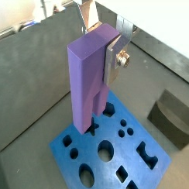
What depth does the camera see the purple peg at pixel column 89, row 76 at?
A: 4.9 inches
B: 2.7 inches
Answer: A
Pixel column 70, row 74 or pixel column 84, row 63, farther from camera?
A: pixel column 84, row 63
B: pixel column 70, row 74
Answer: B
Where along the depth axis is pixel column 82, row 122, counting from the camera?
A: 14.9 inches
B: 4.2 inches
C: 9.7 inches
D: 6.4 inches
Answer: D
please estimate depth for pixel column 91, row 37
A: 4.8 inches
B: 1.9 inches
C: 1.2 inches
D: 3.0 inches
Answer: A
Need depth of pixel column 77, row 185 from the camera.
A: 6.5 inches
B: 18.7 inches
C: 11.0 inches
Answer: C
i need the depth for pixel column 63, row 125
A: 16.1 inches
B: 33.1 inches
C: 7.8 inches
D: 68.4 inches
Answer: A
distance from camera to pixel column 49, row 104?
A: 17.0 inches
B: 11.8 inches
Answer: A
